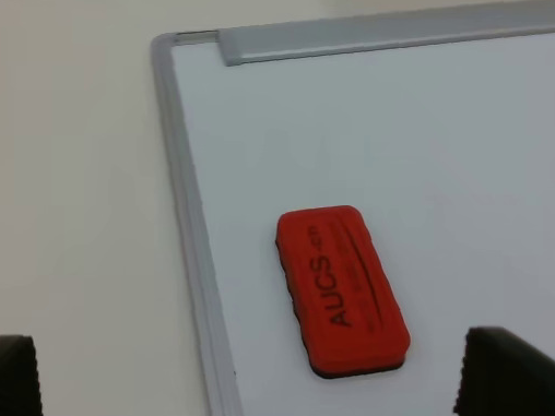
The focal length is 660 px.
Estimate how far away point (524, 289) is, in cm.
41.9
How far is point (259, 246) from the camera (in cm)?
43.9
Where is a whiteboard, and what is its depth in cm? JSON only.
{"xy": [443, 144], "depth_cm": 50.4}
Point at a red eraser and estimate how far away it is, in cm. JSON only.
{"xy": [342, 292], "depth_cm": 39.6}
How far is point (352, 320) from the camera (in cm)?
38.4
